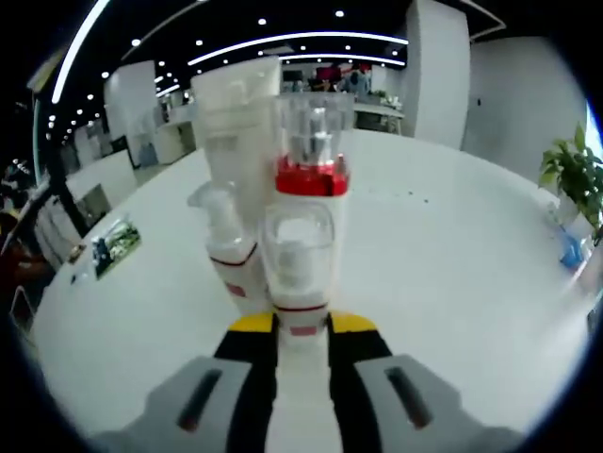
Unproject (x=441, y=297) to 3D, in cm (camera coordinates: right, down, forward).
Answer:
(14.4, 7.6, 15.8)

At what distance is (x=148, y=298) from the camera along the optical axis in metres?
0.16

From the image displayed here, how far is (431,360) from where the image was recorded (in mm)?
110

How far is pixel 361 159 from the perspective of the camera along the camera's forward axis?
0.45m

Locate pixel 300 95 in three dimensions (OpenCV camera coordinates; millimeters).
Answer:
(-1, -57, 75)

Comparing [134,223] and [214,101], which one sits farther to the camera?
[134,223]

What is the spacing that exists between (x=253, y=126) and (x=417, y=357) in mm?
204

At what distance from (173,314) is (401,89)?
607.8 centimetres

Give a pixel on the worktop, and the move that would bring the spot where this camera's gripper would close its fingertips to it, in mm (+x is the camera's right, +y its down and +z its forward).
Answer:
(452, 282), offset (159, 11, 42)

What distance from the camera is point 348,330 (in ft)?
0.28

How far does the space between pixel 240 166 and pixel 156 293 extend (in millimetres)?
189

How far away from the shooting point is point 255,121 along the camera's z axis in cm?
8.9

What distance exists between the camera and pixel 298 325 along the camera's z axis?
9.7cm

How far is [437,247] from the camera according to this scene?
0.21m

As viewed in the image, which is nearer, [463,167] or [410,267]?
[410,267]

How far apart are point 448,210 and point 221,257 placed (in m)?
0.35

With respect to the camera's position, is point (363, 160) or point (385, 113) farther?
point (385, 113)

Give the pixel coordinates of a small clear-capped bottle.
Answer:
(301, 260)

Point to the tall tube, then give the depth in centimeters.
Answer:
[236, 123], 9.0 centimeters

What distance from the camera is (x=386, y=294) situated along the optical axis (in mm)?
172
